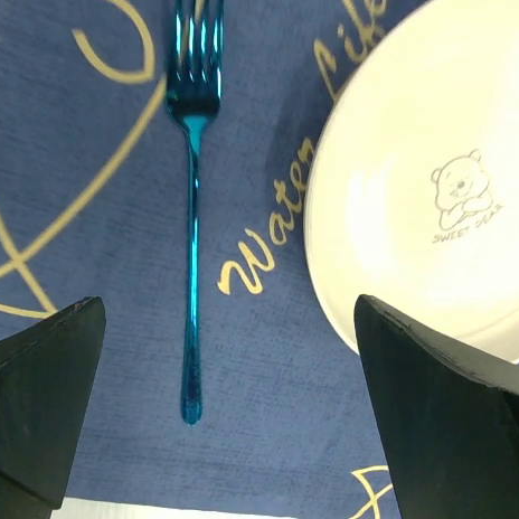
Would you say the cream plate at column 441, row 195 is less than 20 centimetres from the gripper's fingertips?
yes
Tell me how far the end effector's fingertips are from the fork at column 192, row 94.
9.5 centimetres in a straight line.
